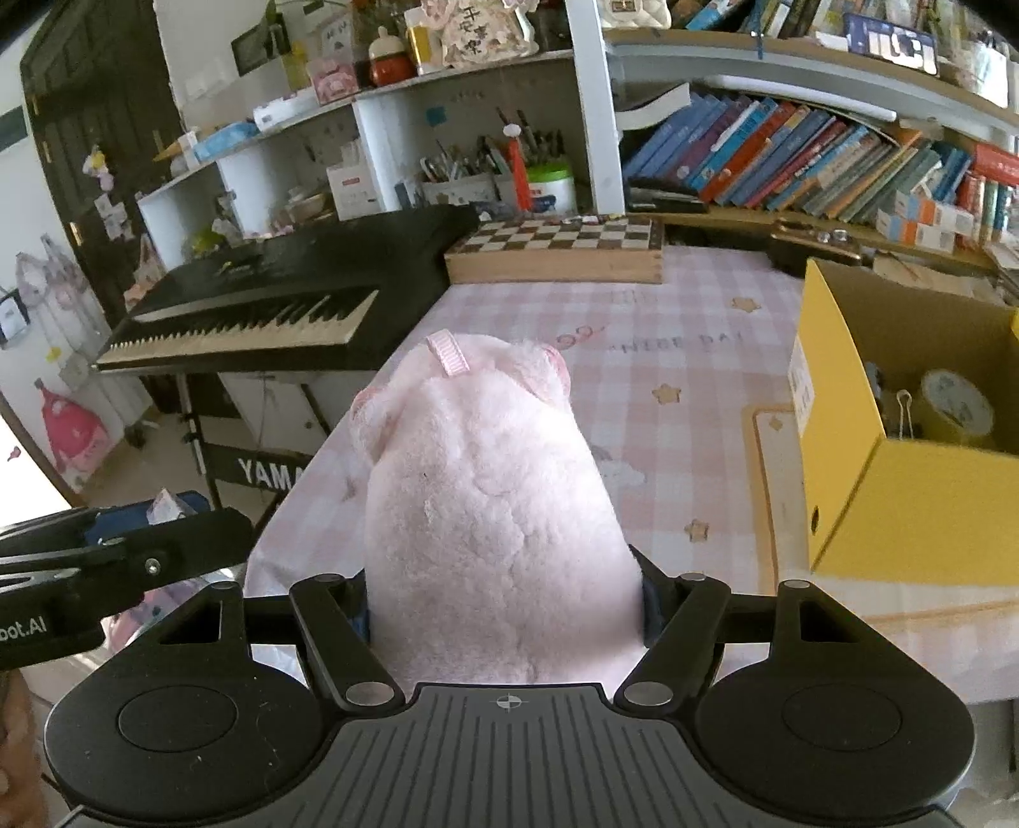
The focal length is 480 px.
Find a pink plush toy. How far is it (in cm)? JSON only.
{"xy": [491, 497], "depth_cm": 8.4}
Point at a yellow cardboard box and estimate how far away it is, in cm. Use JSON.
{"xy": [911, 504], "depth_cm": 18.1}
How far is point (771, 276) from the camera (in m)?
0.54
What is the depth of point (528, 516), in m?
0.09
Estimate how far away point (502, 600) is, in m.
0.08
